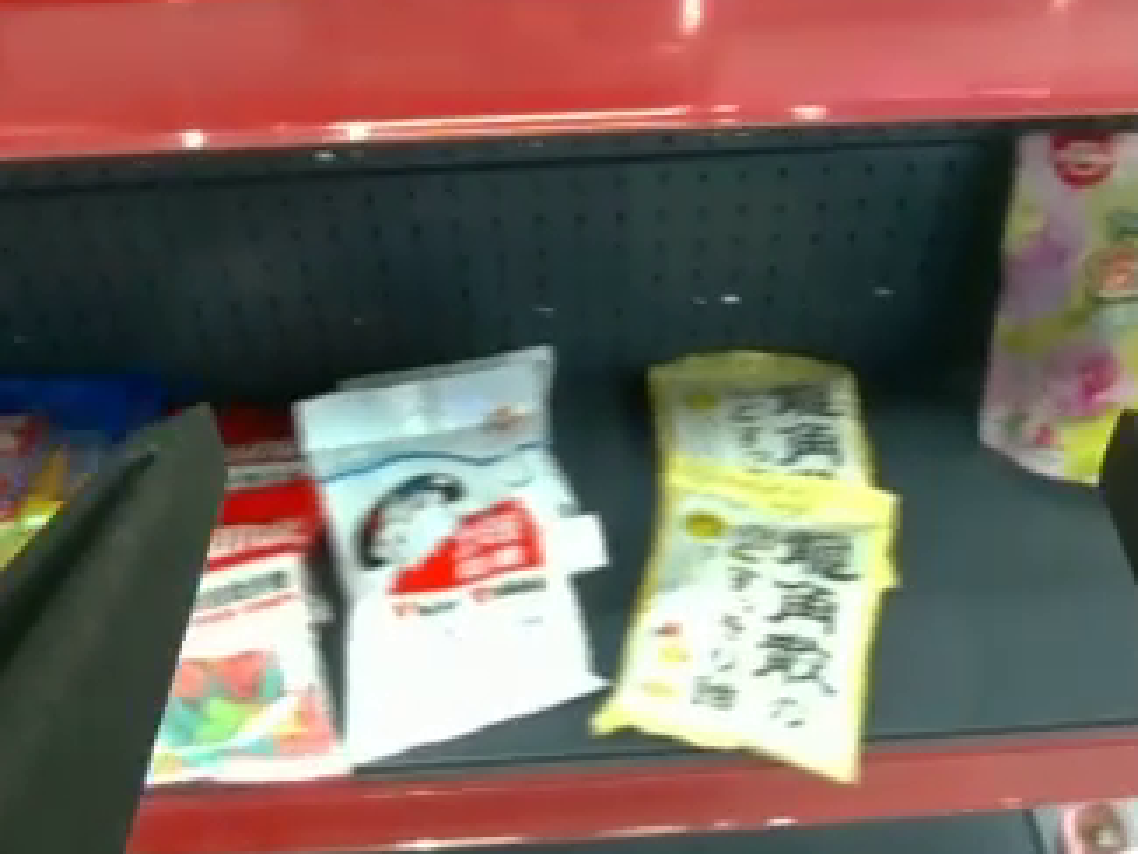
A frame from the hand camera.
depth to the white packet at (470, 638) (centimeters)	62
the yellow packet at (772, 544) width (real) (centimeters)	13
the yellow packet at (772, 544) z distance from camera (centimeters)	67
